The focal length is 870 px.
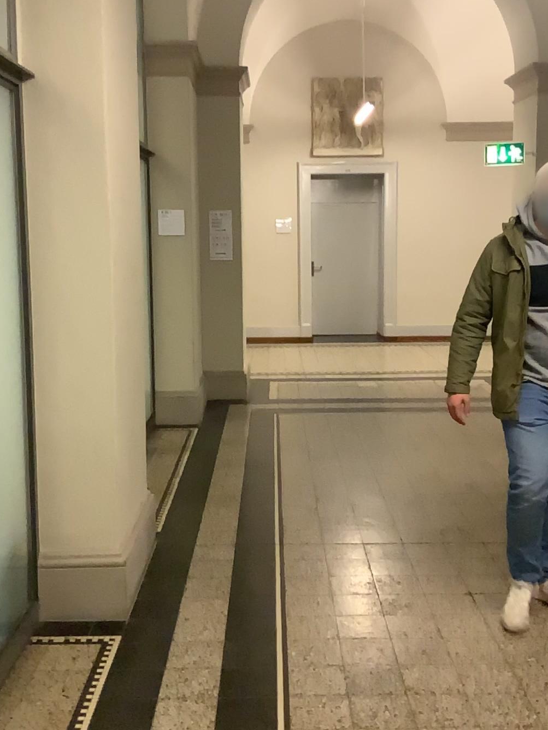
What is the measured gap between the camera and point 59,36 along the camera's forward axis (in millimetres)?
3347

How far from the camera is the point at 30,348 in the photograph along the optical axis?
346 cm

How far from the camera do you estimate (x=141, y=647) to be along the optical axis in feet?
11.1

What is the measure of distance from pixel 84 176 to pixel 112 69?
1.56ft

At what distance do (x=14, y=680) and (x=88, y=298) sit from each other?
1438mm

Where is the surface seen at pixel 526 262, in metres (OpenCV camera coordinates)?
(0.99, -0.40, 3.38)

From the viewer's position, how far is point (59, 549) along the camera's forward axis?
3.64 m

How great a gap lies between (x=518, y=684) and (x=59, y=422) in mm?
1980

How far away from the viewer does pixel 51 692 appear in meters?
3.04

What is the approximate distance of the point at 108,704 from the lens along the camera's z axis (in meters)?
2.99

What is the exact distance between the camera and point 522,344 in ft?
11.3

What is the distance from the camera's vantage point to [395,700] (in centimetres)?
298

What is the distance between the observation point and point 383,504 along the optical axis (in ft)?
16.4

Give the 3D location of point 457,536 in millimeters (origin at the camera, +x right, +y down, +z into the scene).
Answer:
(934, 872, 4487)

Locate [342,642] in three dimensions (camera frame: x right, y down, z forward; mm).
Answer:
(261, 1054, 3381)

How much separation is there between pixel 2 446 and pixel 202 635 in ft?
3.49
